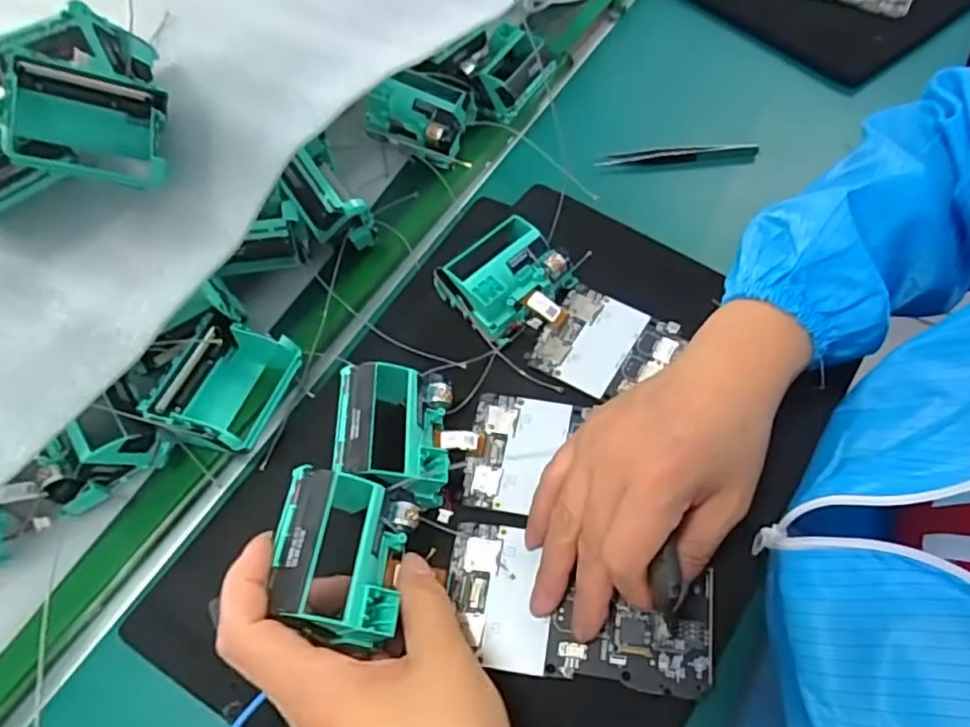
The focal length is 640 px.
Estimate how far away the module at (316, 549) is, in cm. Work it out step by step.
Edges: (356, 475), (325, 645)
Actual span across the view ≈ 7.3 cm
Span in the image = √((356 − 325)² + (645 − 475)²) = 173 px
Distance = focal length × actual span ÷ span in the image = 640 × 7.3 ÷ 173 = 27.0 cm
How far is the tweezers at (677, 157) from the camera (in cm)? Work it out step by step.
Edges: (597, 162), (759, 151)
Actual span across the view ≈ 12.6 cm
Span in the image = √((759 − 597)² + (162 − 151)²) = 162 px
Distance = focal length × actual span ÷ span in the image = 640 × 12.6 ÷ 162 = 49.8 cm
